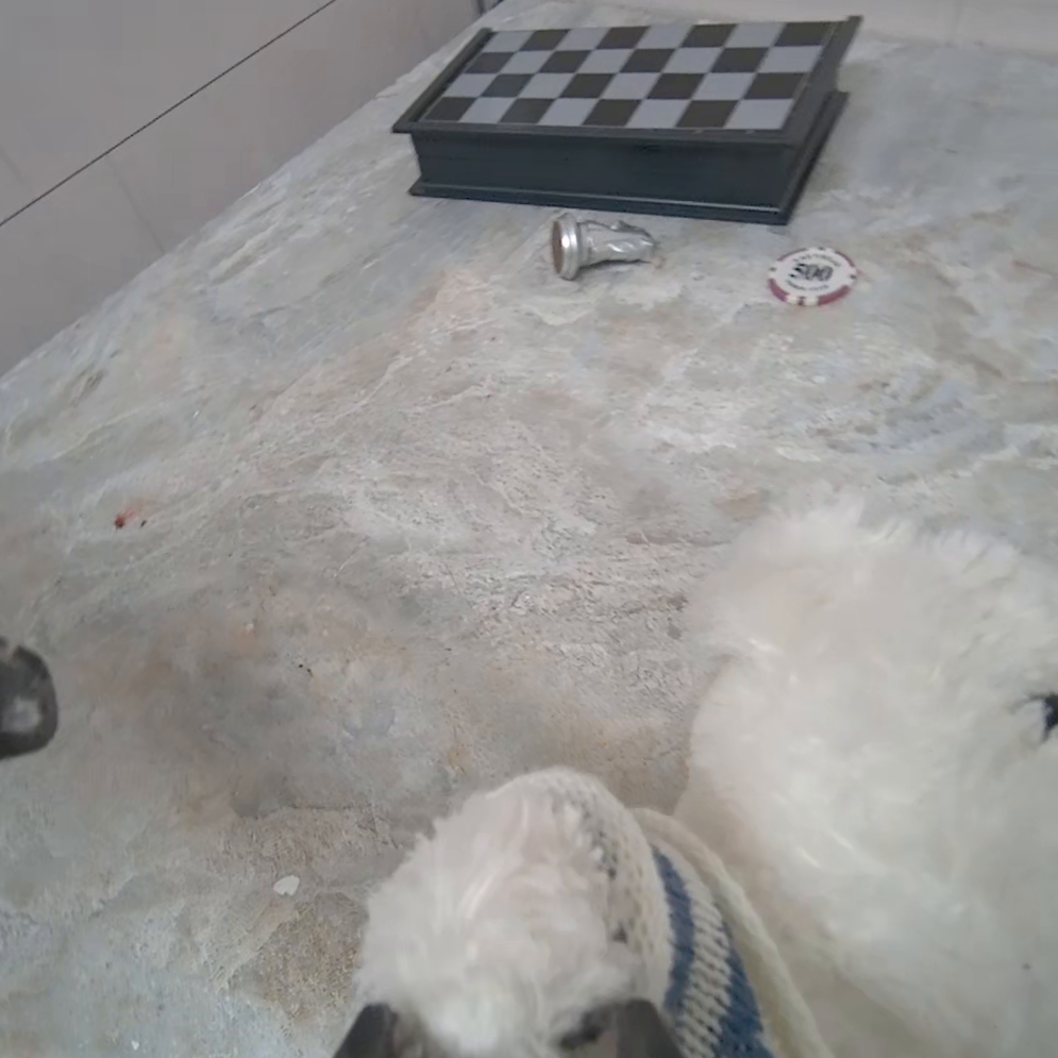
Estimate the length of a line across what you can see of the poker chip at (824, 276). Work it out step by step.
True size ≈ 4.1 cm
Endpoints: (768, 276), (856, 276)
Size in the image = 856 - 768 = 88 px
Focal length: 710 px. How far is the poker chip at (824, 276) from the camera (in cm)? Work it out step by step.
Distance from the camera = focal length × true size / size in the image = 710 × 4.1 / 88 = 33.1 cm
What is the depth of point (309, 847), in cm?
26.3
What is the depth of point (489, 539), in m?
0.317
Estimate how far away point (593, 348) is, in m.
0.365
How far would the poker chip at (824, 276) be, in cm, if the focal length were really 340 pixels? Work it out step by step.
Distance from the camera = focal length × true size / size in the image = 340 × 4.1 / 88 = 15.8 cm
